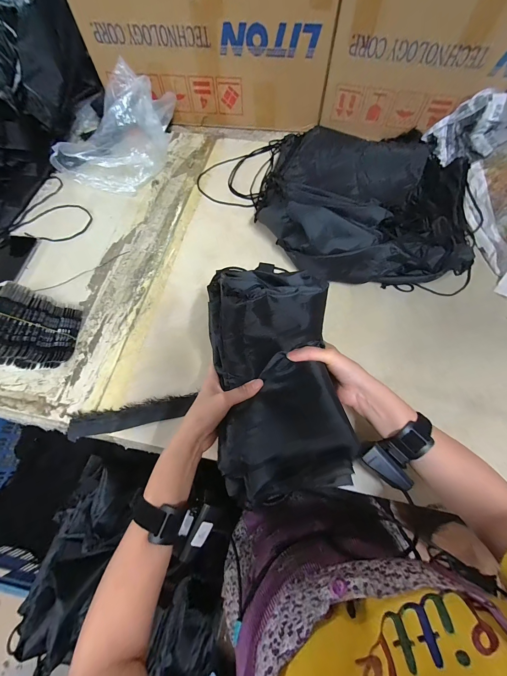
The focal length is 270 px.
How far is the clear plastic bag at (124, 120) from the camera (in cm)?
65.6
